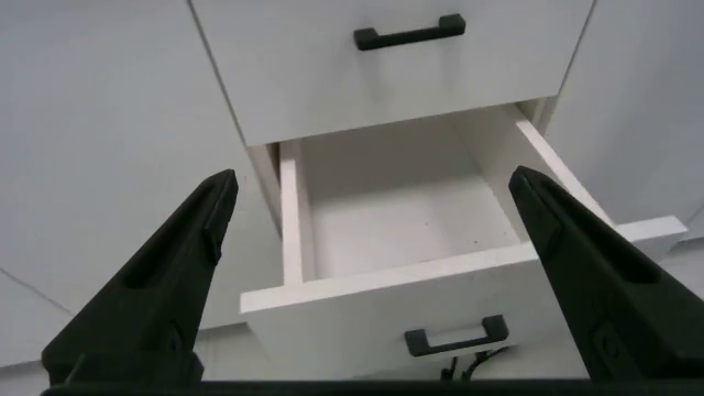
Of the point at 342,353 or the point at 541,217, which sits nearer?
the point at 541,217

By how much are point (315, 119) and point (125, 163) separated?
220 millimetres

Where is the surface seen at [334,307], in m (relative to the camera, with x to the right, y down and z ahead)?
(-0.013, 0.088, 0.308)

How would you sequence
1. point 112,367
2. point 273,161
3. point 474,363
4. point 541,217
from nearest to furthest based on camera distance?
point 112,367
point 541,217
point 273,161
point 474,363

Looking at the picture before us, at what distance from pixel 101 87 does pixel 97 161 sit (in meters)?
0.095

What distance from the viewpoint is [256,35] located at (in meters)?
0.336

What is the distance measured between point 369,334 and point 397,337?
36 millimetres

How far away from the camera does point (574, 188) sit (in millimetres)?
383

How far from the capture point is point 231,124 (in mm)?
397

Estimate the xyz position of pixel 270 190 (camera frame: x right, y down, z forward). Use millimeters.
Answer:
(-106, -18, 481)

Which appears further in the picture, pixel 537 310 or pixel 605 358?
pixel 537 310

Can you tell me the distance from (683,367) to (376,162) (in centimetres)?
58.1

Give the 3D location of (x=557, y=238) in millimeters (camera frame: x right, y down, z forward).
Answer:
(61, 10, 106)

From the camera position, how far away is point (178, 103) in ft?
1.217

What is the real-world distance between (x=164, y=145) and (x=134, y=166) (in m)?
0.048

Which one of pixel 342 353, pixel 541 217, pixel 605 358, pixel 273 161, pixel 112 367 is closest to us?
pixel 112 367

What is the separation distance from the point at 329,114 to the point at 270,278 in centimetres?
32.0

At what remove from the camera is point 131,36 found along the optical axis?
1.050 ft

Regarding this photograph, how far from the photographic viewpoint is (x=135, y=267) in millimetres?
84

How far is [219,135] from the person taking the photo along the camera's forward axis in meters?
0.405

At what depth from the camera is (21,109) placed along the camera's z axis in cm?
35.0

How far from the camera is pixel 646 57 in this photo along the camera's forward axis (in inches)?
16.59
